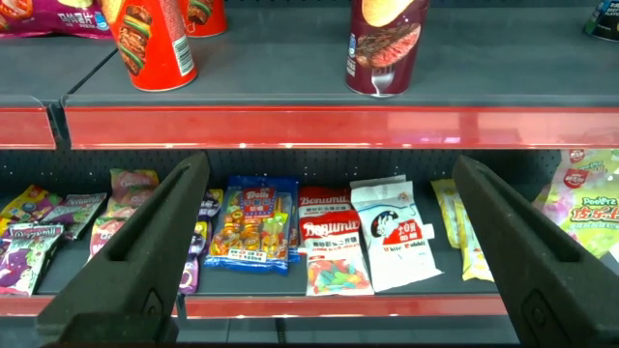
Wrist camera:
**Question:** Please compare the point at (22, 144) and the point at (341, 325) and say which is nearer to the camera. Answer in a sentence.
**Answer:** Of the point at (22, 144) and the point at (341, 325), the camera is closer to the point at (22, 144).

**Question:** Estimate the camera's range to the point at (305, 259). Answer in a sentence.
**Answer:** Along the camera's viewing axis, the point at (305, 259) is 63.6 centimeters out.

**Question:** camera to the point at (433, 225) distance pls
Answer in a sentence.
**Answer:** The distance between the lens and the point at (433, 225) is 69.9 centimeters.

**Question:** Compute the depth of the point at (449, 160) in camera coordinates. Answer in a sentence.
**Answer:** The z-distance from the camera to the point at (449, 160) is 75.3 centimeters.

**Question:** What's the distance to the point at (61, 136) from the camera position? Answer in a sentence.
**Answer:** The z-distance from the camera to the point at (61, 136) is 31.4 centimeters.

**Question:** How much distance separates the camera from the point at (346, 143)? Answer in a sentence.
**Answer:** Relative to the camera, the point at (346, 143) sits at a depth of 31.1 centimeters.

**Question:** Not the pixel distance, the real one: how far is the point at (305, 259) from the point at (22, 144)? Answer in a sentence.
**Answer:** The vector from the point at (305, 259) to the point at (22, 144) has a length of 46.6 centimeters.

